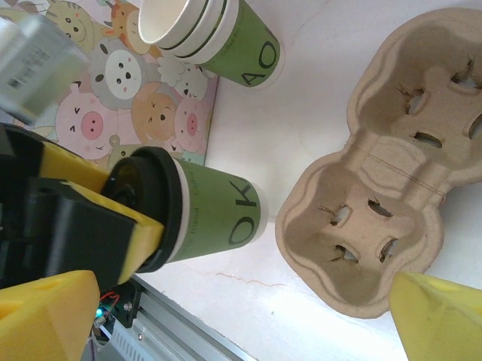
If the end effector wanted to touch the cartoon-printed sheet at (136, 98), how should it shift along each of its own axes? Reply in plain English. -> To get to the cartoon-printed sheet at (136, 98): 11.3 cm to the left, 1.0 cm up and 24.8 cm forward.
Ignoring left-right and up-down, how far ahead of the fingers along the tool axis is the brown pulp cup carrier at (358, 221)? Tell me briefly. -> 13.7 cm or so.
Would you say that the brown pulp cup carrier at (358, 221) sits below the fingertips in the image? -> No.
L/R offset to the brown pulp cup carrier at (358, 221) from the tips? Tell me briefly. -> About 9.7 cm to the right.
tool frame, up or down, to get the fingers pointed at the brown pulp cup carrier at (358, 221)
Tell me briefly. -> It's down.
